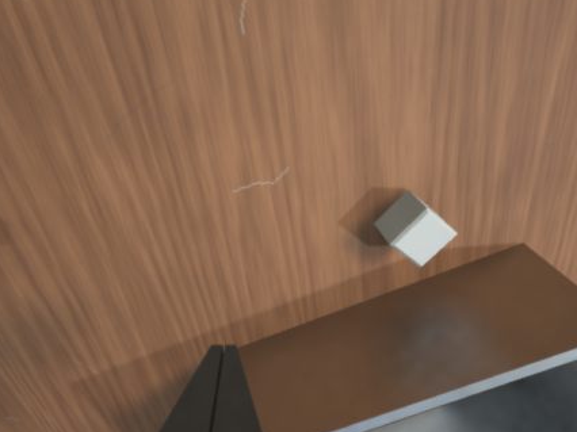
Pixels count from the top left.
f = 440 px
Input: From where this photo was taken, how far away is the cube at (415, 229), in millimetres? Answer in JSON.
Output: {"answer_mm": 192}
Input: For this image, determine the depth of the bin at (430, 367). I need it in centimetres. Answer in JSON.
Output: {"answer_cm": 18.9}
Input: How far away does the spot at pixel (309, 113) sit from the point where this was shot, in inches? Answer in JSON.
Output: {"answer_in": 7.2}
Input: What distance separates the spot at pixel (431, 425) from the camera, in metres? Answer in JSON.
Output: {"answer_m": 0.276}
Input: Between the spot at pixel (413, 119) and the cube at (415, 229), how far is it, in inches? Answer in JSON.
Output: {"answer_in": 1.8}
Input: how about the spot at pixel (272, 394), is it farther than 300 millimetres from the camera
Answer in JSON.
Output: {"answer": false}
